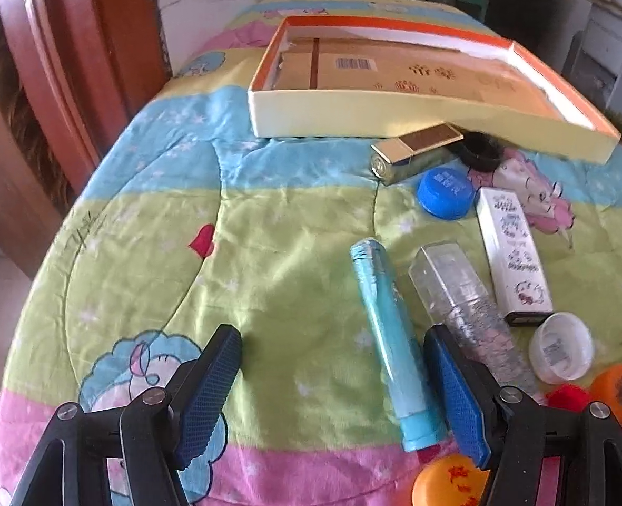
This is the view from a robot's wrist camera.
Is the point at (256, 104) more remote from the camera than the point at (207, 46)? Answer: no
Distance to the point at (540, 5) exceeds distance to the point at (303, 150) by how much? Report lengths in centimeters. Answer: 111.7
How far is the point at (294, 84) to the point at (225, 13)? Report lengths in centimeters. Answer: 35.0
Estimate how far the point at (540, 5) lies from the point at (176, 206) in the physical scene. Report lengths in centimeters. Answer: 258.8
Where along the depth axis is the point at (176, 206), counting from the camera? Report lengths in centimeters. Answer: 16.6
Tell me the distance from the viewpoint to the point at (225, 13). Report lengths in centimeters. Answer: 42.6
